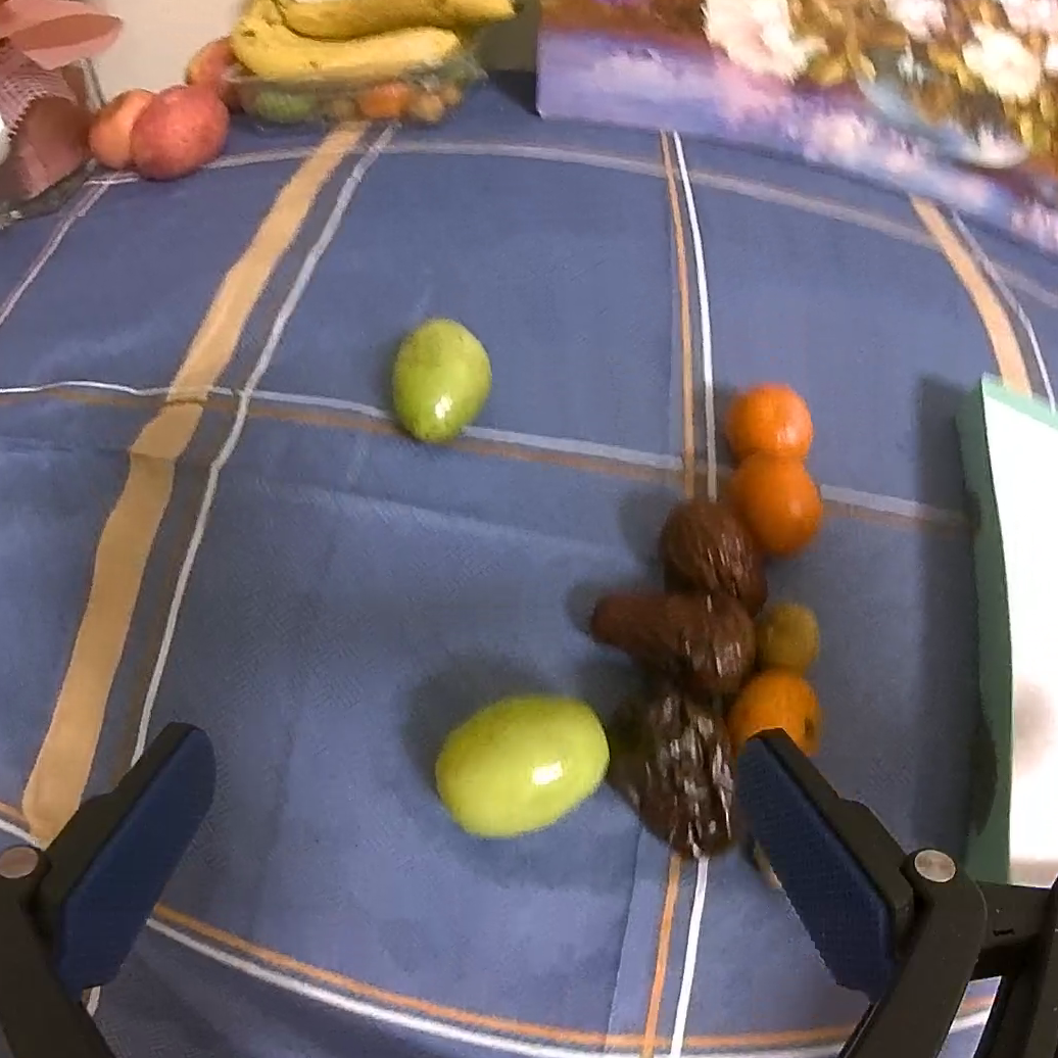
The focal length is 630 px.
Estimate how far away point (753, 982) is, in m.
0.149
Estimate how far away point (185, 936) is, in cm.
16.3
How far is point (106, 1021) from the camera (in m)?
0.145
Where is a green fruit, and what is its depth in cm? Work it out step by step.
Pixel: (524, 759)
Endpoints: (449, 808), (596, 716)
Size in the image = sqrt((596 - 449)**2 + (808 - 716)**2) = 173 px
True size ~ 4.8 cm
Depth = focal length * true size / size in the image = 630 * 4.8 / 173 = 17.5 cm
